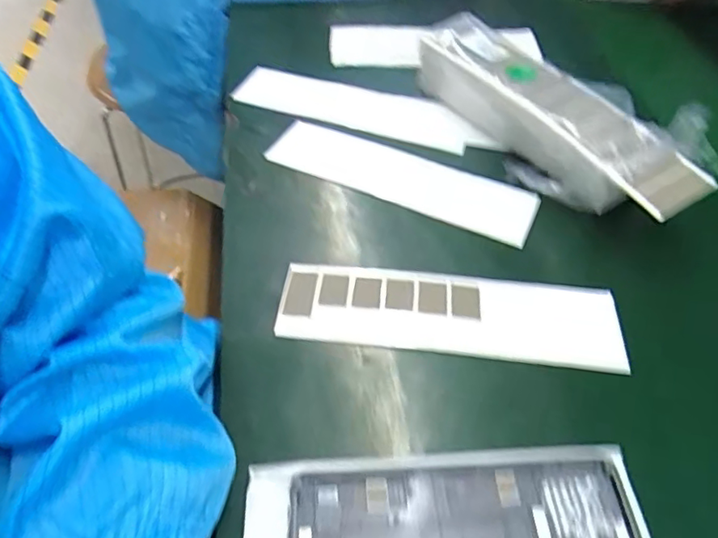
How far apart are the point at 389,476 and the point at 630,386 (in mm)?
158

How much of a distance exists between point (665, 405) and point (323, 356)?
206 millimetres

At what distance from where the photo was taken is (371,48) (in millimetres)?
604

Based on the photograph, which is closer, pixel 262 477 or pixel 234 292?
pixel 262 477

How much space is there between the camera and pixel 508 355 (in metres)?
0.34

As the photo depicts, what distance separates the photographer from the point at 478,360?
0.34m

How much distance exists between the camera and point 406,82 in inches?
21.59

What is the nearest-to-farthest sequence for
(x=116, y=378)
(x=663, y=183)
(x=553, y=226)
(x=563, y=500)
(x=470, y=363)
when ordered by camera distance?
1. (x=116, y=378)
2. (x=563, y=500)
3. (x=470, y=363)
4. (x=663, y=183)
5. (x=553, y=226)

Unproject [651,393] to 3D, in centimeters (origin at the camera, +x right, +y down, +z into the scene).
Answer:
(17.4, 7.4, 33.2)

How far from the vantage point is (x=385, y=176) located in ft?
1.49

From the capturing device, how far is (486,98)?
1.549 ft

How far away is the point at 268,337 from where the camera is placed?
0.35 meters

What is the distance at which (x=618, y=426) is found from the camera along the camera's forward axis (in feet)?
1.09

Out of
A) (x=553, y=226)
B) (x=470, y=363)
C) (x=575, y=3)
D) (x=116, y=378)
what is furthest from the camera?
(x=575, y=3)

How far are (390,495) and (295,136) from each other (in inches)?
12.56

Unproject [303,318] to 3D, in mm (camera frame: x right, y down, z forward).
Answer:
(-35, 32, 357)

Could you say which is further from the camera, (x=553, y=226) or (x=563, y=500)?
(x=553, y=226)

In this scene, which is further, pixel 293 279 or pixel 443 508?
pixel 293 279

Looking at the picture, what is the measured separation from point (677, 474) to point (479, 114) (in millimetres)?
316

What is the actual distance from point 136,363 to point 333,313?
134 mm

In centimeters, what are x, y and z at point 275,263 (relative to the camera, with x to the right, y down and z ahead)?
(-5.8, -0.4, 38.8)

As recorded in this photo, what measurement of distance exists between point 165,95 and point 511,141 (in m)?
0.64

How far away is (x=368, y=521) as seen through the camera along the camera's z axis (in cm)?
27.4
